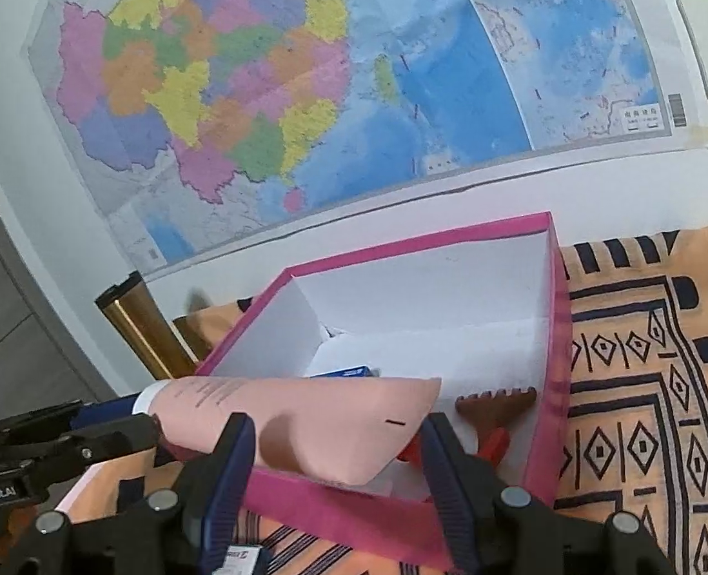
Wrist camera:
Need the camera-distance difference: the surface at [282, 346] minus the surface at [350, 26]. Round it.

11 centimeters

in the picture how much farther away the surface at [88, 398] is than the surface at [492, 263]
Round it.

86 centimeters

Say how far the surface at [282, 346] is from the surface at [88, 398]. Round it.

123 centimeters

